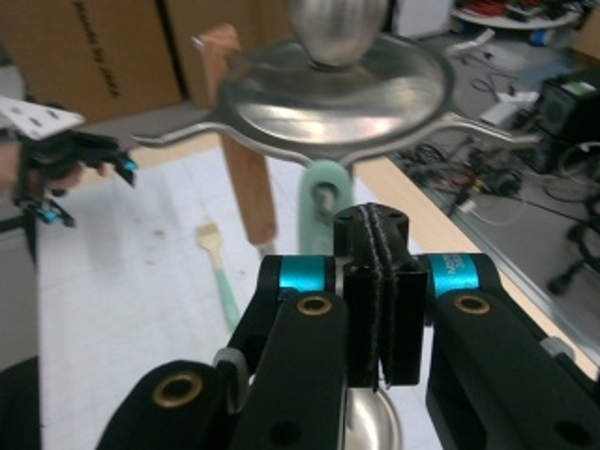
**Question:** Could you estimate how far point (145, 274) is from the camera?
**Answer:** Approximately 0.581 m

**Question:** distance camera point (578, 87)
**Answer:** Approximately 1.419 m

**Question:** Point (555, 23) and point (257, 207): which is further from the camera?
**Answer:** Point (555, 23)

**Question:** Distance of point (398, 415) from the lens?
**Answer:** Approximately 0.429 m

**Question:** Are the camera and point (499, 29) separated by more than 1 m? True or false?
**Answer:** True

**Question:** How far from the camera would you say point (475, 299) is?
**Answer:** Approximately 0.070 m

